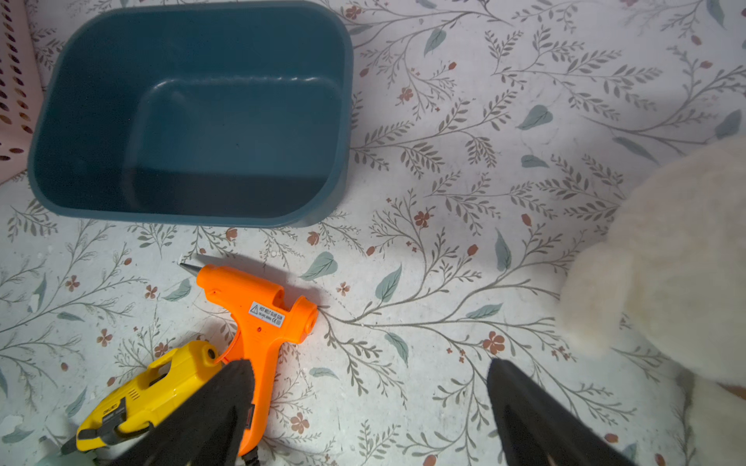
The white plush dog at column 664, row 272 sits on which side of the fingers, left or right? Right.
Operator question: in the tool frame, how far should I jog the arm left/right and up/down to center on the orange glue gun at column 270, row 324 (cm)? Left by 7.8 centimeters, then down by 6.4 centimeters.
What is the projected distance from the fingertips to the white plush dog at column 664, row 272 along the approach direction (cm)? ~5.2 centimeters.
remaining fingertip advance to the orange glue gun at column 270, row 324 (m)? ~0.086 meters.
